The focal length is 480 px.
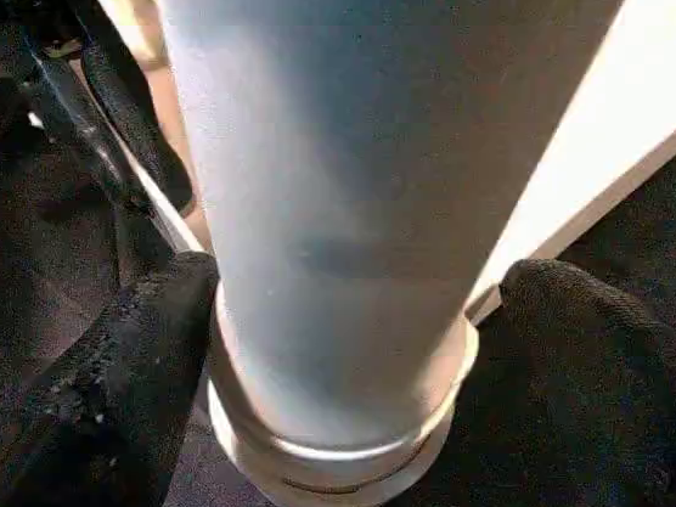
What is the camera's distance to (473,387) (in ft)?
0.576

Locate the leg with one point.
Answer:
(347, 190)

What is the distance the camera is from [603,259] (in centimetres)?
21.3

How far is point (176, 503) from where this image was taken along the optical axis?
14.2 cm

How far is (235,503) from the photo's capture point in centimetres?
14.4

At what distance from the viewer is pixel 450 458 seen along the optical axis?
15.9 cm

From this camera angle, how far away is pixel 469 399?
0.173 meters
